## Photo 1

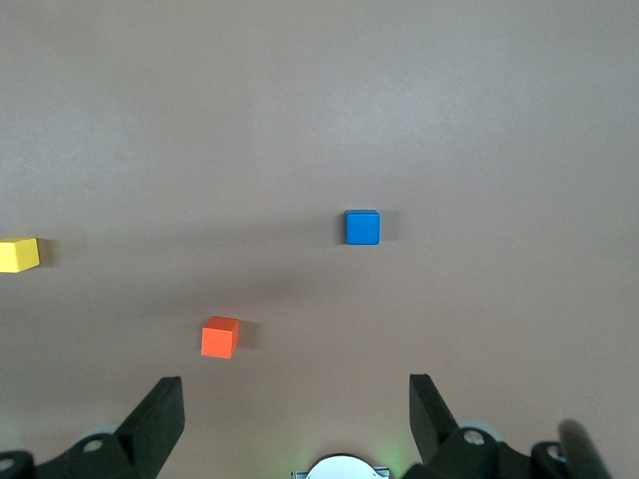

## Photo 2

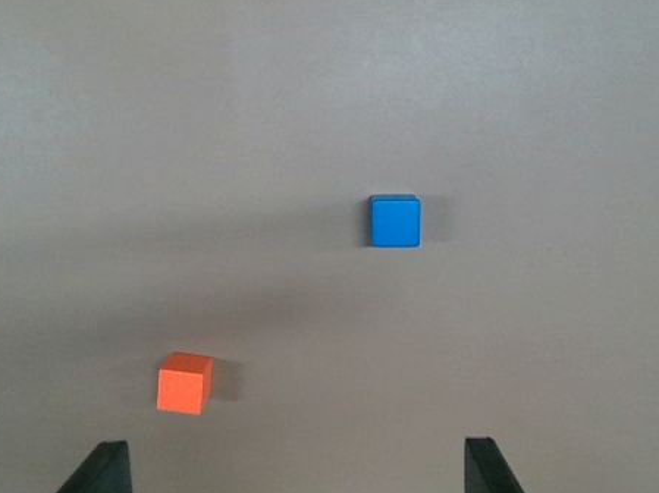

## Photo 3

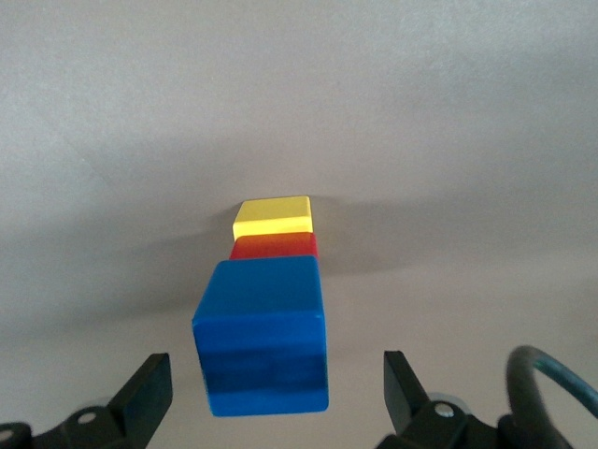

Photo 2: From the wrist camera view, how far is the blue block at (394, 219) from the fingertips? The fingertips are 43.5 cm from the blue block at (394, 219).
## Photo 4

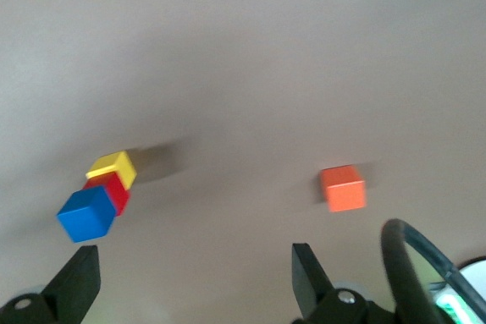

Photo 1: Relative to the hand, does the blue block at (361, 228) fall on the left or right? Looks like right.
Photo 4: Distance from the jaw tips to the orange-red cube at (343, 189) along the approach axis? The orange-red cube at (343, 189) is 32.1 cm ahead.
